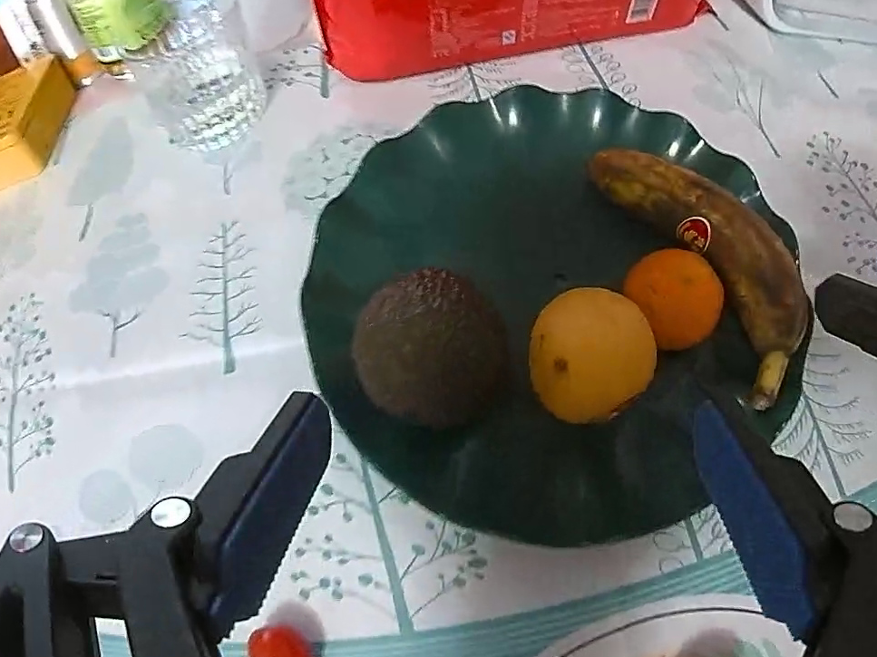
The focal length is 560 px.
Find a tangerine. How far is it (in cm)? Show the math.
Pixel: (675, 297)
Edges: (650, 253), (706, 339)
Size in the image = sqrt((706 - 650)^2 + (339 - 253)^2) = 103 px
True size ≈ 4.6 cm
Depth = focal length * true size / size in the image = 560 * 4.6 / 103 = 25.0 cm
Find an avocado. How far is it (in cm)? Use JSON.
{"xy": [430, 346], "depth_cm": 19.6}
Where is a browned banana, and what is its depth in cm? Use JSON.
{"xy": [709, 240], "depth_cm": 24.9}
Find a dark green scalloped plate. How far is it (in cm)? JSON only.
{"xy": [473, 186], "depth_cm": 29.8}
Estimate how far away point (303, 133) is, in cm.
33.4
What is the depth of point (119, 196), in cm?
30.9
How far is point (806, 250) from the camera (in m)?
0.289
